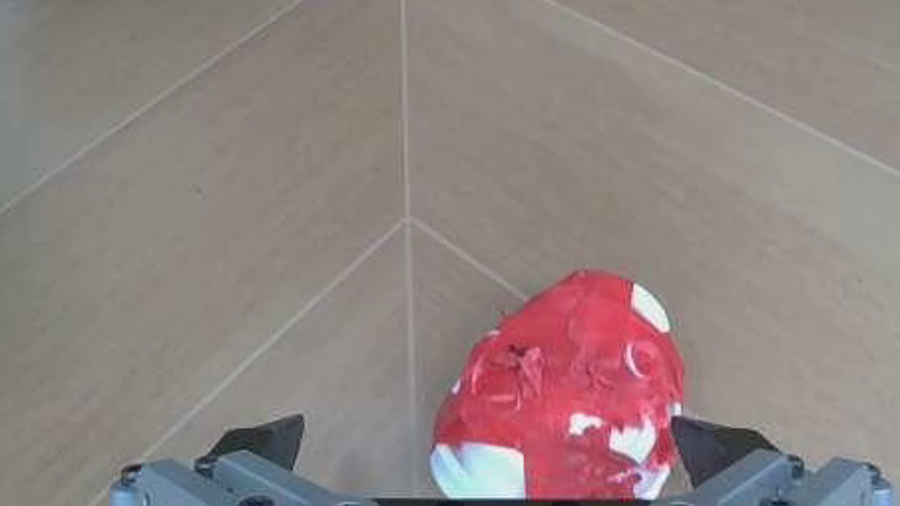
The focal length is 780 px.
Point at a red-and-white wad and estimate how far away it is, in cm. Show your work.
Location: (560, 405)
Opposite edges: (457, 383), (684, 386)
Apparent size = sqrt((684 - 457)^2 + (386 - 383)^2) = 227 px
True size ≈ 7.0 cm
Distance from the camera = focal length * true size / apparent size = 780 * 7.0 / 227 = 24.1 cm
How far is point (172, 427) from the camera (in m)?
0.273
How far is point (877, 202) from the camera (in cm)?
30.5
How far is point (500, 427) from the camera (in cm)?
22.2
